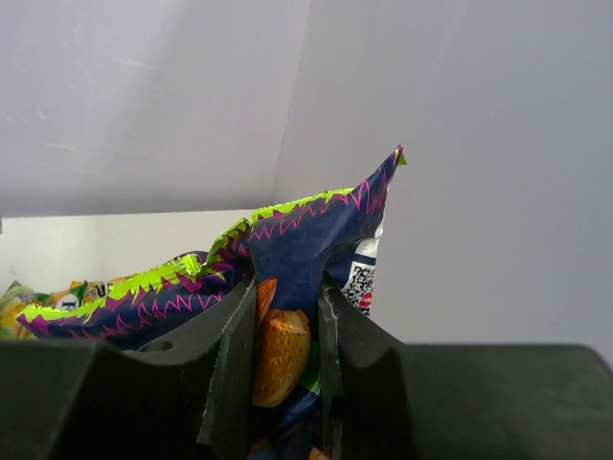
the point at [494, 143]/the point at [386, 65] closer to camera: point at [494, 143]
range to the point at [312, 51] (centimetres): 77.0
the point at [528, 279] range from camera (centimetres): 38.5
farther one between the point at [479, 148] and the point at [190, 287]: point at [479, 148]
